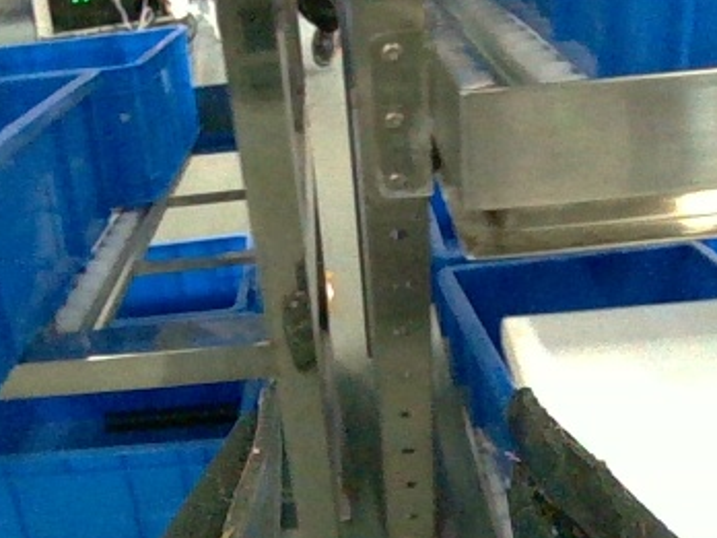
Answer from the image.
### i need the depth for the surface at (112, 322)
71.7 cm

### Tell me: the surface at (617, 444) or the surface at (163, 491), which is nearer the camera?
the surface at (617, 444)

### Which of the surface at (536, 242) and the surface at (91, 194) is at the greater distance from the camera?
the surface at (91, 194)

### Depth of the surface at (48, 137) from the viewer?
73.8 cm

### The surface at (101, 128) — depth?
90.5 cm

